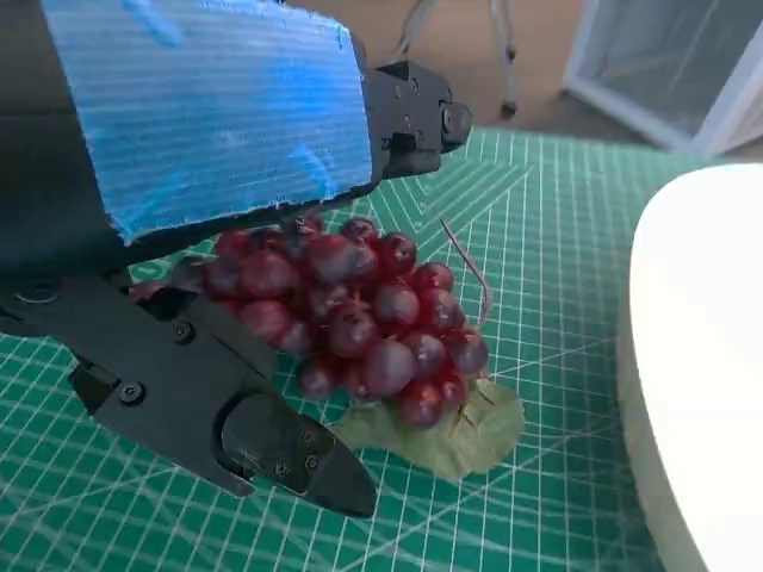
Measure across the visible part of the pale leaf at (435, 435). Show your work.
Real size ≈ 5.4 cm
Endpoints: (374, 448), (524, 417)
Apparent size = √((524 − 374)² + (448 − 417)²) = 153 px
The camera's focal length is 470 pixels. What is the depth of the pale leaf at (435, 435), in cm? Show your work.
Depth = focal length × real size / apparent size = 470 × 5.4 / 153 = 16.6 cm
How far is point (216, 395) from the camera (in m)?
0.08
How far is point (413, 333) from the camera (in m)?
0.16
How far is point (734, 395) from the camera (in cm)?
19.2
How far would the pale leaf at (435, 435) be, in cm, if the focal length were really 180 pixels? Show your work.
Depth = focal length × real size / apparent size = 180 × 5.4 / 153 = 6.4 cm
